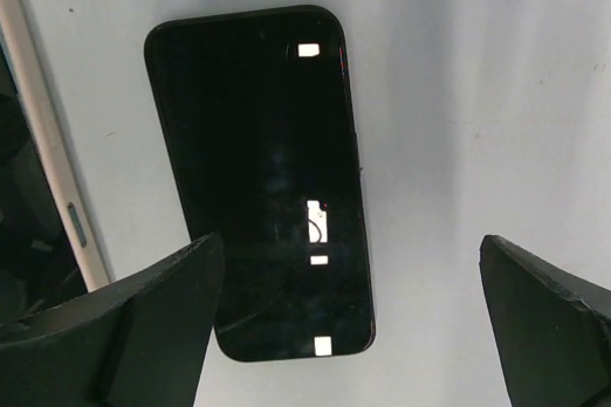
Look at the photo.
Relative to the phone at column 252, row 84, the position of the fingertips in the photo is lower.
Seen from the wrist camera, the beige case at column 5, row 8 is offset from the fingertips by 118 mm to the left.
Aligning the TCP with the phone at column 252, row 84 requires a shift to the left.
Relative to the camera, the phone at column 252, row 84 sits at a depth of 166 mm.
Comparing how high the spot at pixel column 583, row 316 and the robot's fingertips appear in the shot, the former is lower.
